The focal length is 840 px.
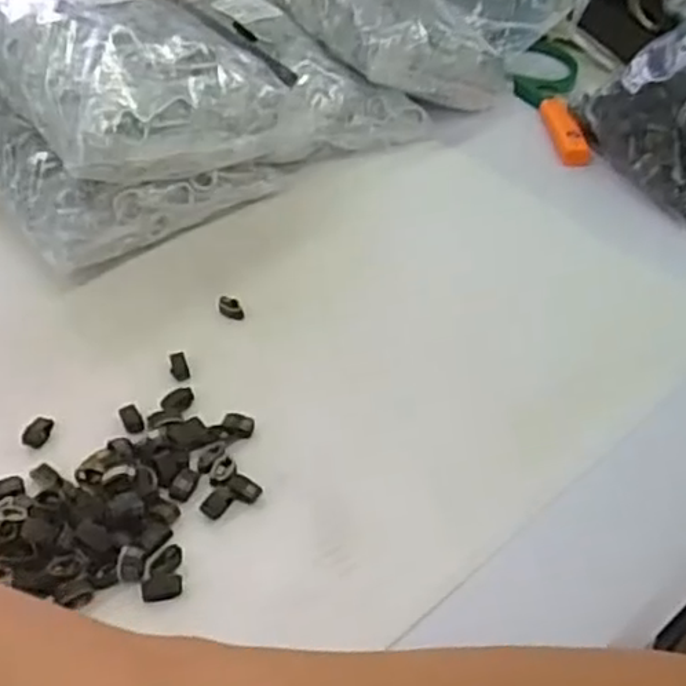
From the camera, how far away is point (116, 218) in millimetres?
558

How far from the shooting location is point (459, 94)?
2.323 feet

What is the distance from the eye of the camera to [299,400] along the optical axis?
49.0 cm

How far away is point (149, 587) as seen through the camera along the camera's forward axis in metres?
0.41

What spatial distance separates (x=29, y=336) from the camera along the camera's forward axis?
53.5 centimetres

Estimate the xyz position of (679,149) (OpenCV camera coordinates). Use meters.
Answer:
(0.257, -0.147, 0.633)

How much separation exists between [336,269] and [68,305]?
178 millimetres

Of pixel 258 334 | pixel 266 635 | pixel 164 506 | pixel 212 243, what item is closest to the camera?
pixel 266 635

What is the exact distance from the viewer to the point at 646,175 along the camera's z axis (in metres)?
0.66

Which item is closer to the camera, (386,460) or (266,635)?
(266,635)

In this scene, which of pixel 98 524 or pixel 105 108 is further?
pixel 105 108

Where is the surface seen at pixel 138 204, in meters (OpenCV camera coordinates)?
(-0.137, -0.092, 0.566)

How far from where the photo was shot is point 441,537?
429 mm

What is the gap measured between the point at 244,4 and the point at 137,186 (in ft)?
0.73

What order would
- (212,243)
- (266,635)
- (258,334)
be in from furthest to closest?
(212,243)
(258,334)
(266,635)

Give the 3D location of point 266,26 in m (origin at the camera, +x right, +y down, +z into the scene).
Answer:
(-0.061, -0.255, 0.684)

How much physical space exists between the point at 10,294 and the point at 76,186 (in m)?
0.08

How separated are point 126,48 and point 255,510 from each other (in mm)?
303

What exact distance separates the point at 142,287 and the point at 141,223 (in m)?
0.04

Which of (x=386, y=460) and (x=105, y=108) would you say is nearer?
(x=386, y=460)

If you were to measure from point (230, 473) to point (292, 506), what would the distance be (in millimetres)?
39

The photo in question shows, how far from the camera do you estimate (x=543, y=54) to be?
0.81 metres

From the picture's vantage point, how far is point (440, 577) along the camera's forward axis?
16.44 inches
